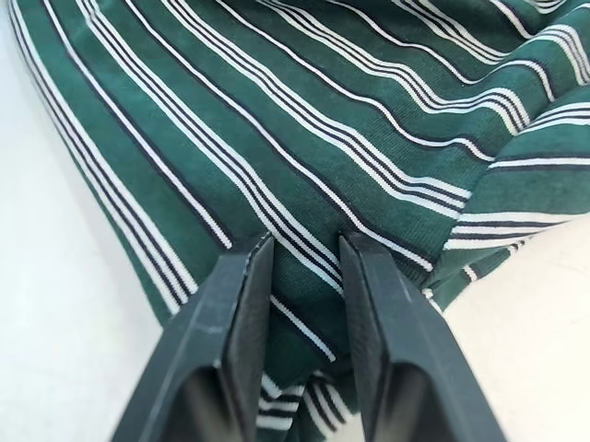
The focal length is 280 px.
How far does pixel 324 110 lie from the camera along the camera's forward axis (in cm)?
11.2

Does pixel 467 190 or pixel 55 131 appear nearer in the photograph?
pixel 467 190

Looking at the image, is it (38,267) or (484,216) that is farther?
(38,267)

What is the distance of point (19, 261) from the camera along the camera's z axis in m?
0.121

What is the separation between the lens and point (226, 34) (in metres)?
0.134

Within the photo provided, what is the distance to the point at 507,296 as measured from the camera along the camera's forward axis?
0.102 m

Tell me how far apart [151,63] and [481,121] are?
5.54 inches

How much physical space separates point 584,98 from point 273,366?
124 millimetres

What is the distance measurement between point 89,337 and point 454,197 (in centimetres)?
14.0

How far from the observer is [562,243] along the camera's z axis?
10.6cm

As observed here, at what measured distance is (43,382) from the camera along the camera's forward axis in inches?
4.02

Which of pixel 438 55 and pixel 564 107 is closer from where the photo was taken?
pixel 564 107

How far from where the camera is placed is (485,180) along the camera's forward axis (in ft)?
0.273

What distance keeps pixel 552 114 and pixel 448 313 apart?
0.230 feet

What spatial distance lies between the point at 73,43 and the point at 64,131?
0.170 ft

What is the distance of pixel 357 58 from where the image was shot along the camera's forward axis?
0.121 meters

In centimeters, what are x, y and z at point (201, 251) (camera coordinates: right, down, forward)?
(-3.3, 0.6, 9.5)

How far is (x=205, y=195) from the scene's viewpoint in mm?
101

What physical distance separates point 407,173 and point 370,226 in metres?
0.024

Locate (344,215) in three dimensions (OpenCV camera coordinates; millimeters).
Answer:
(15, -6, 94)

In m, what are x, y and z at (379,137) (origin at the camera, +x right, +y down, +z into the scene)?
(0.030, -0.036, 0.105)
